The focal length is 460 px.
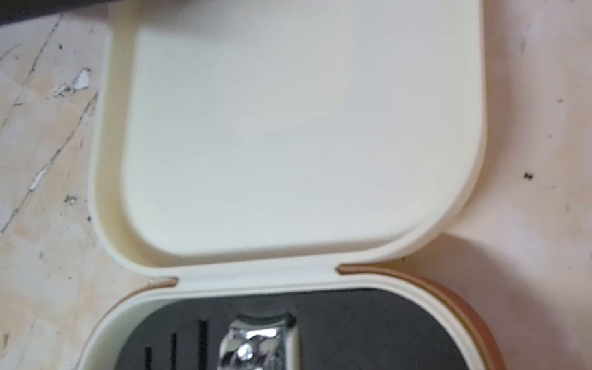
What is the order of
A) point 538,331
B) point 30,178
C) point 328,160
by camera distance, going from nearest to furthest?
point 538,331 → point 328,160 → point 30,178

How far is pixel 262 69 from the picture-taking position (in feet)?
0.462

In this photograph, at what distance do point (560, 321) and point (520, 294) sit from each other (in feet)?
0.035

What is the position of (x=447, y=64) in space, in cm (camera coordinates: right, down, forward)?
(3.8, -2.8, 11.6)

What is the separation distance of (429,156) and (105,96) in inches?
3.79

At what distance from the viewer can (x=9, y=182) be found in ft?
0.628

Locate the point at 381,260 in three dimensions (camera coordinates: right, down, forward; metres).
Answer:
(0.020, 0.016, 0.107)

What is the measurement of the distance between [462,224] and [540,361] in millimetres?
35

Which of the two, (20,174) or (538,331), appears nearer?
(538,331)

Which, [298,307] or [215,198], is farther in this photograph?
[215,198]

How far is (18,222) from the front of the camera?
0.186m

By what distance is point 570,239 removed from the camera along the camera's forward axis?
3.65 inches

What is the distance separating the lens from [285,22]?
0.141 meters

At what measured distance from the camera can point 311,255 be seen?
120 mm

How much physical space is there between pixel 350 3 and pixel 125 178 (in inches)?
3.04

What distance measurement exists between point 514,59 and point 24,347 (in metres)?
0.169

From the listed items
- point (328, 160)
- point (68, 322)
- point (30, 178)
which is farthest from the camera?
point (30, 178)

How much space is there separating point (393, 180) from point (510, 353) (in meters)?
0.049

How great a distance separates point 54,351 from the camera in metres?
0.166

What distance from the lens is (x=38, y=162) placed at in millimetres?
186

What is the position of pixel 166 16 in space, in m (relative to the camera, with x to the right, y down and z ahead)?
(-0.034, -0.044, 0.164)

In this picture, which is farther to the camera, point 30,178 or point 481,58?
point 30,178

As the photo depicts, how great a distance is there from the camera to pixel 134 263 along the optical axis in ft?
0.443
